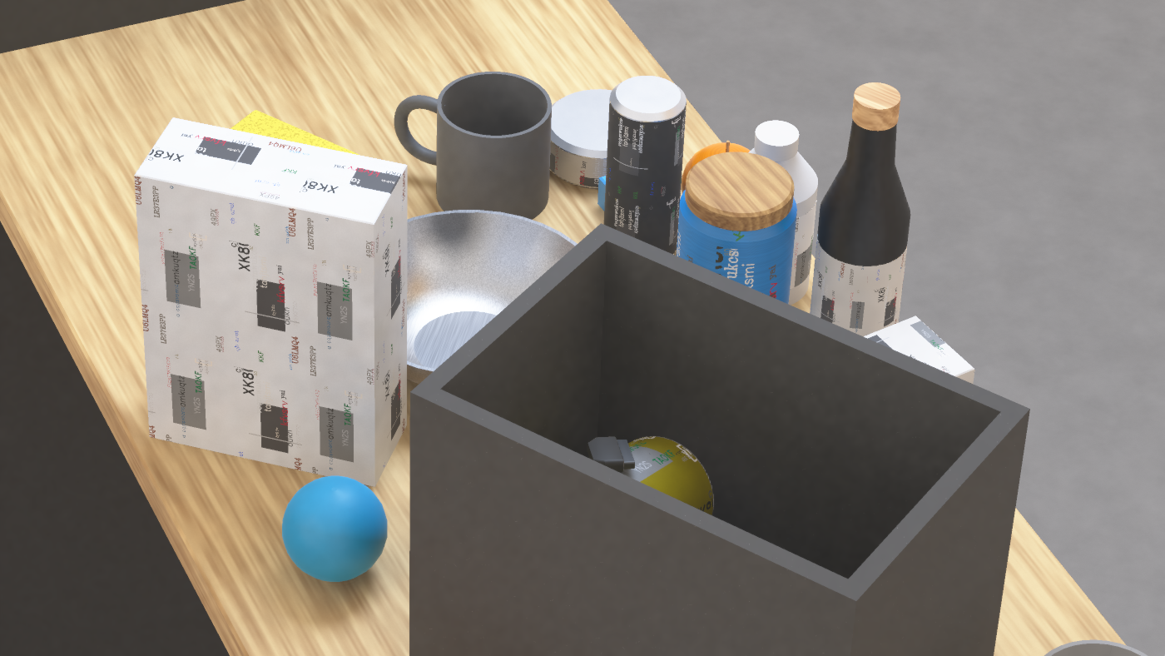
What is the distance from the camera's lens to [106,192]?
8.356ft

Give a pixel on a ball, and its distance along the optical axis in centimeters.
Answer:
[334, 529], 219.3 centimeters

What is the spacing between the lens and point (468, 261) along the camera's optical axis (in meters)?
2.460

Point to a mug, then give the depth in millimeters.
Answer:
(487, 143), 2481 millimeters

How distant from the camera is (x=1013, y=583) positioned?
225.7 centimetres

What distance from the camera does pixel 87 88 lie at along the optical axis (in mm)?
2646

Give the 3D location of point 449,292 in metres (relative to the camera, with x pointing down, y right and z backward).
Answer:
(-0.025, -0.092, -2.455)

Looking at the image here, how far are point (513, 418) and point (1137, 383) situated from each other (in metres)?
1.758

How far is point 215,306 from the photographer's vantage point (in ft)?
7.385

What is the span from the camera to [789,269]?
2.358 meters

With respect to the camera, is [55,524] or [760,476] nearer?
[760,476]

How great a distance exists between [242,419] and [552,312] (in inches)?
10.80

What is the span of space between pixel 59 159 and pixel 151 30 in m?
0.177

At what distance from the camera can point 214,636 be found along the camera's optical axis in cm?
314.9

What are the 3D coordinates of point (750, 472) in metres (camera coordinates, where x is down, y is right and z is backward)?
(0.090, 0.104, -2.197)

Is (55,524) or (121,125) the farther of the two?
(55,524)

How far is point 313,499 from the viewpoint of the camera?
220.2cm

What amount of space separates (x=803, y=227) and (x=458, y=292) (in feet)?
0.800

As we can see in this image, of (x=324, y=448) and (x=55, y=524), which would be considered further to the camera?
(x=55, y=524)
